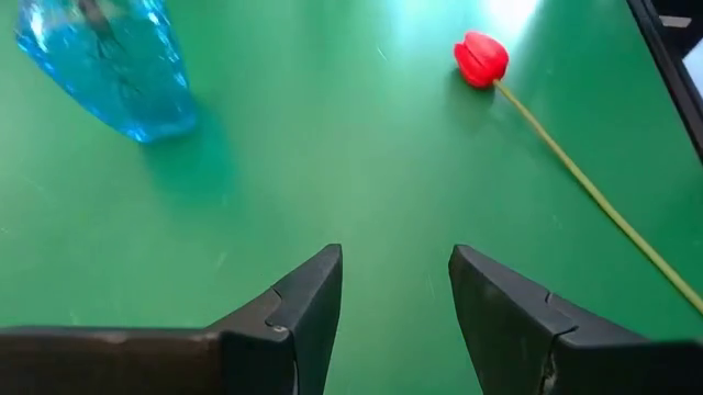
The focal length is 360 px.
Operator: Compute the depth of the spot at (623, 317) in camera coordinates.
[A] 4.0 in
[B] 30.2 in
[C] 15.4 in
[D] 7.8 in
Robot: [D] 7.8 in
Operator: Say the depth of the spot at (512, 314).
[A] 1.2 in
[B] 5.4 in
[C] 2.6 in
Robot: [C] 2.6 in
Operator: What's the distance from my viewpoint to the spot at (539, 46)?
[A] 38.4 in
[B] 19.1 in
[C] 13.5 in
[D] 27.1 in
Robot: [C] 13.5 in
